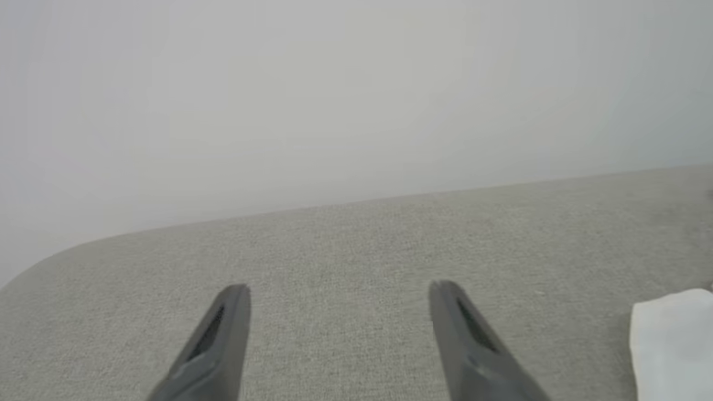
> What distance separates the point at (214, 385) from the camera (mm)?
75 mm or so.
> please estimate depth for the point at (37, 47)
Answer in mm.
It's 493 mm away.
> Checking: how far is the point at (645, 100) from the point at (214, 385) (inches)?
About 24.4 in.
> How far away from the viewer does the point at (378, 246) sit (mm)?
Its depth is about 341 mm.
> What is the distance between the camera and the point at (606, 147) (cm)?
That's 57.7 cm.
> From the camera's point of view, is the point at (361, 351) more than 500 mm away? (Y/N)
N.
